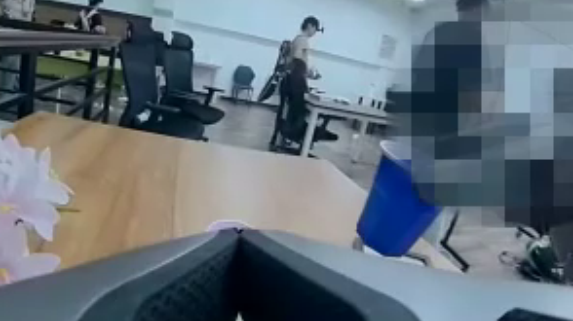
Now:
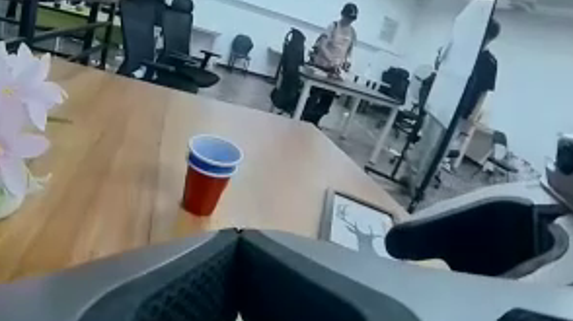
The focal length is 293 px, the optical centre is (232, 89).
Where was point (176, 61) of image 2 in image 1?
[180, 100]
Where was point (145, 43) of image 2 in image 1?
[147, 84]
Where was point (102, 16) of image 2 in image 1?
[103, 60]
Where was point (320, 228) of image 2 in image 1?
hidden
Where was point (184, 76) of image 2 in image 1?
[189, 115]
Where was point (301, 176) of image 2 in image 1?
[324, 226]
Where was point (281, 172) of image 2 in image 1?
[304, 225]
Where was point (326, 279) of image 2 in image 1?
on the gripper
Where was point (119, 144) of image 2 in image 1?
[132, 214]
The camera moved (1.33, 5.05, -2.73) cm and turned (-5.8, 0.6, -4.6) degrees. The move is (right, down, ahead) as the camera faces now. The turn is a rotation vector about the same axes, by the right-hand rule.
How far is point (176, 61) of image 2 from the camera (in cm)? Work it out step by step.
Same point in image 1: (180, 100)
Lens distortion: small
With the camera's turn undone = (180, 100) rotated by (5.8, -0.6, 4.6) degrees = (177, 66)
Shift in y = 66 - 61 = 5 px, too small to triangulate
Depth by eye ~ 264.9 cm
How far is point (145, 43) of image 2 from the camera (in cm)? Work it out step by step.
Same point in image 1: (147, 84)
Lens distortion: small
With the camera's turn undone = (147, 84) rotated by (5.8, -0.6, 4.6) degrees = (145, 47)
Shift in y = 47 - 43 = 4 px, too small to triangulate
Depth by eye ~ 216.0 cm
